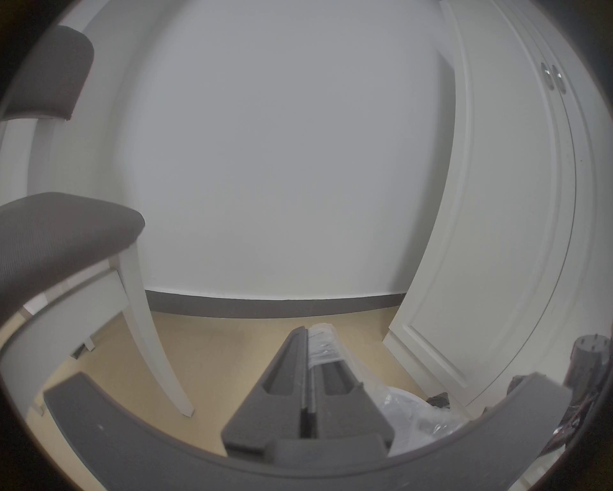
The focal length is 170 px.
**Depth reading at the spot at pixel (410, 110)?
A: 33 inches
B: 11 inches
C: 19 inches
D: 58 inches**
C

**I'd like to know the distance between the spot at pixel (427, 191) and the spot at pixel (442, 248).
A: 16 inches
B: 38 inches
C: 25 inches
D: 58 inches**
A

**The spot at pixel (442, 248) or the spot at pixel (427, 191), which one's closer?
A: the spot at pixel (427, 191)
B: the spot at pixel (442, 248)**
B

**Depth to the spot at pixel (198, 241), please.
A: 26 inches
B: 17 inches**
B

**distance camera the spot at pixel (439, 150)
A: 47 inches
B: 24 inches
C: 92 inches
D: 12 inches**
B

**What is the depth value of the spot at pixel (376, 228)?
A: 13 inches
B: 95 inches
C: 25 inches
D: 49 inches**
C

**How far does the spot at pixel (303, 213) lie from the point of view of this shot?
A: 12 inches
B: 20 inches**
B

